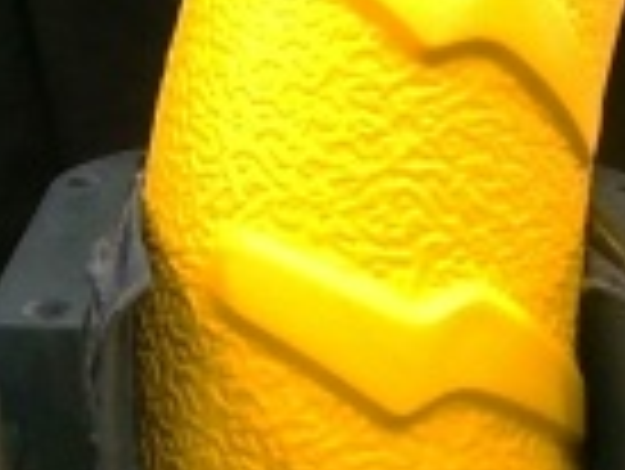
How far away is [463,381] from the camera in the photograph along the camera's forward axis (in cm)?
7.7

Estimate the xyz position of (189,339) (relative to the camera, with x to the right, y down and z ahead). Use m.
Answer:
(-0.010, 0.008, 0.080)

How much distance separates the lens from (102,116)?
1.277m

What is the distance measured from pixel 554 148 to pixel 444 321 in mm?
17

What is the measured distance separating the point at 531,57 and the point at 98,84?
1231 mm

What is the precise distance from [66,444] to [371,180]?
3.0cm

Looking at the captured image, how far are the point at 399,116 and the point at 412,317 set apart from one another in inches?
0.60

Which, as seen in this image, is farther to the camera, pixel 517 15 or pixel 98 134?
pixel 98 134

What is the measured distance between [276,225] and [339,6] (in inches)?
0.69

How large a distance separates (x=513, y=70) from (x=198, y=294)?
3.0 centimetres

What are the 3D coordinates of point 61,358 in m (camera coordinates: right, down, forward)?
(-0.018, 0.009, 0.072)

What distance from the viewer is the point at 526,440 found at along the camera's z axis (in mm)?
80

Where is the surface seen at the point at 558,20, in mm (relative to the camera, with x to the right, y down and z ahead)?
(19, -17, 77)

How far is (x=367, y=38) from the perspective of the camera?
7.5 centimetres

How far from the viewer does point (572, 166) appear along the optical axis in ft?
0.267

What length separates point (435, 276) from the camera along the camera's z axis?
0.076 m

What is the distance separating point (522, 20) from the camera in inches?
2.96

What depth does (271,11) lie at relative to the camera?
77 mm

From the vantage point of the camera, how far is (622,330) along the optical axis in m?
0.080
